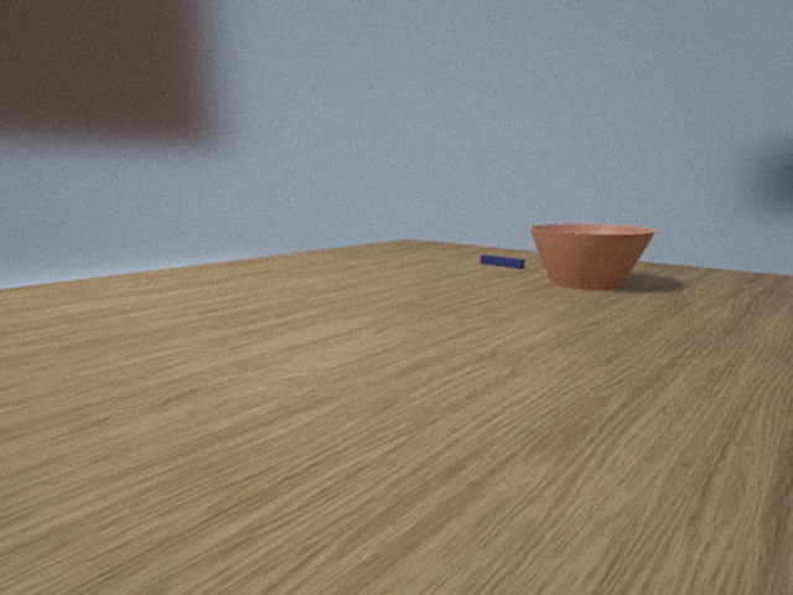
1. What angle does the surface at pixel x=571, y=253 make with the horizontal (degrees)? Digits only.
66
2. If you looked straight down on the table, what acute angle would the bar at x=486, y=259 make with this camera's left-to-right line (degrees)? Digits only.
45
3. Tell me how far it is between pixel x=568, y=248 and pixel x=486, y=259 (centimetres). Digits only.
20.5
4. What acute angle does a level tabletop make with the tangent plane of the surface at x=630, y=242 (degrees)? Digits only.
69
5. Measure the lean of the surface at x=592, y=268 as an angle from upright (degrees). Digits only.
26
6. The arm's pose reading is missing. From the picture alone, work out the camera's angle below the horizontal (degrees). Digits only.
13
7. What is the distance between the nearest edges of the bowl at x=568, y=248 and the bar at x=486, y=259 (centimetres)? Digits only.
6.3
